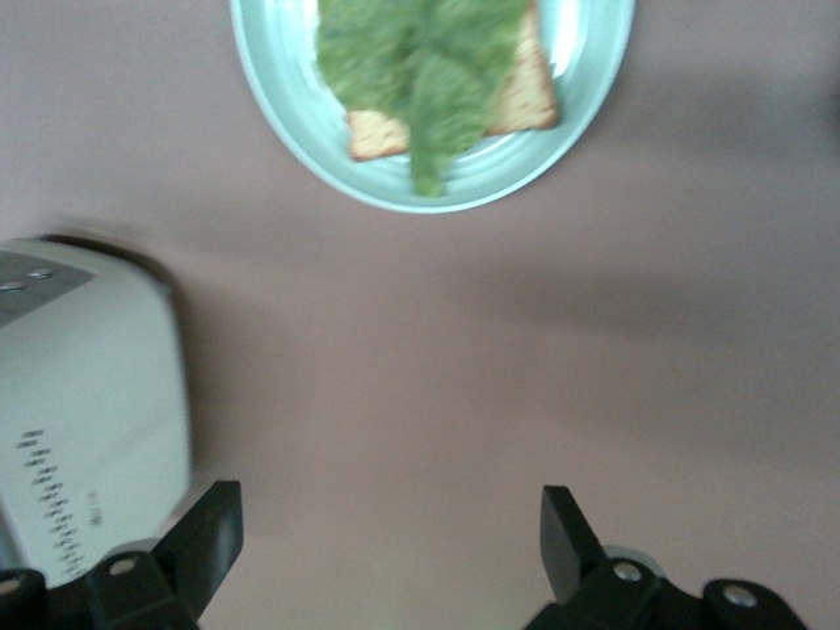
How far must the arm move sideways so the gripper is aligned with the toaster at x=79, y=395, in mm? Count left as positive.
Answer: 191
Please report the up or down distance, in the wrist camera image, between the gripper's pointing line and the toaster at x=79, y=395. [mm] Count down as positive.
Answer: -7
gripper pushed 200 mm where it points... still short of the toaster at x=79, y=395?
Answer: No.
